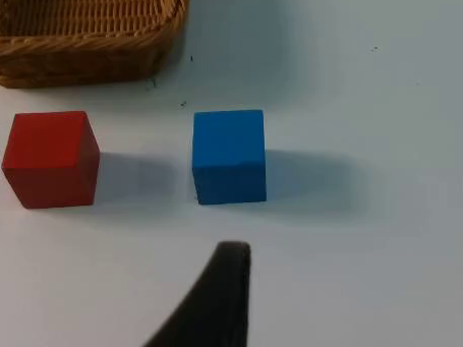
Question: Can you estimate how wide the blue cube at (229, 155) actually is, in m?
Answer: approx. 0.050 metres

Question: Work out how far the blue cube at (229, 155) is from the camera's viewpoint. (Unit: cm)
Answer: approx. 42.2 centimetres

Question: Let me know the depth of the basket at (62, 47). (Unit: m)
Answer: approx. 0.466 metres

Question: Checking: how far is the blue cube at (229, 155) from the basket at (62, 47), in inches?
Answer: approx. 6.1 inches

